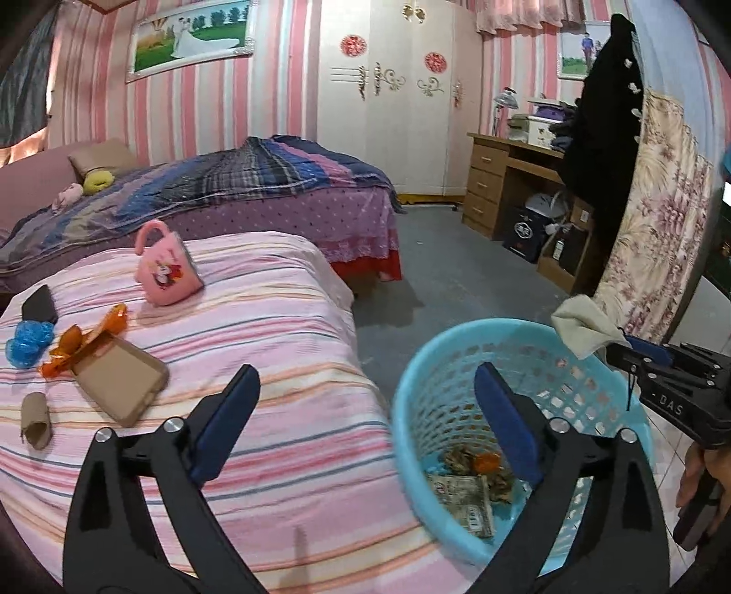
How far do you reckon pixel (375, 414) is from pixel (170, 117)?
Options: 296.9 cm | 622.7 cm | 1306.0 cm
296.9 cm
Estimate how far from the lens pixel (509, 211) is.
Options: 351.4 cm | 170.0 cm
170.0 cm
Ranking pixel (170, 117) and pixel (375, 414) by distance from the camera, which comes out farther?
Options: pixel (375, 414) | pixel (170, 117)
pixel (170, 117)
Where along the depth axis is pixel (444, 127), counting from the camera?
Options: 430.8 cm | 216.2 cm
216.2 cm
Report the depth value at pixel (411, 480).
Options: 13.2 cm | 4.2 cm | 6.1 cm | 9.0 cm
13.2 cm
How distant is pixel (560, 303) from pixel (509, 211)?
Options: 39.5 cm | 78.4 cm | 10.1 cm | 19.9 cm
78.4 cm
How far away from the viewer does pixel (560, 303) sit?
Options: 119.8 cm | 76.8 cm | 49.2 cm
119.8 cm
